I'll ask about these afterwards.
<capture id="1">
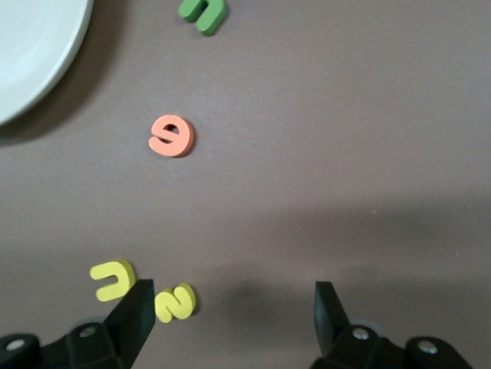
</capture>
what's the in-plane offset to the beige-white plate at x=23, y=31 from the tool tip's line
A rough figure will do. 145 mm left; 145 mm up
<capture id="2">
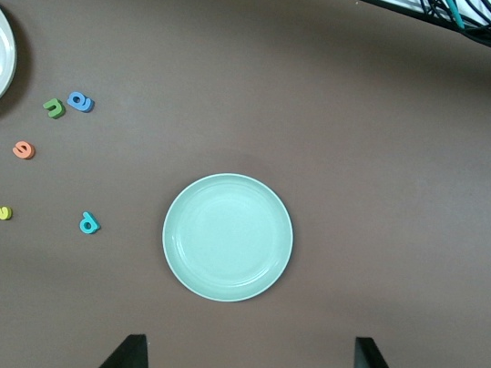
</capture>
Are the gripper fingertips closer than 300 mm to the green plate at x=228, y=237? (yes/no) No
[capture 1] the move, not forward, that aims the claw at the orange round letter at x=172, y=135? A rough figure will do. 42 mm left; 76 mm up
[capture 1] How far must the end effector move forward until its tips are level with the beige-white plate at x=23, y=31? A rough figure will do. 75 mm
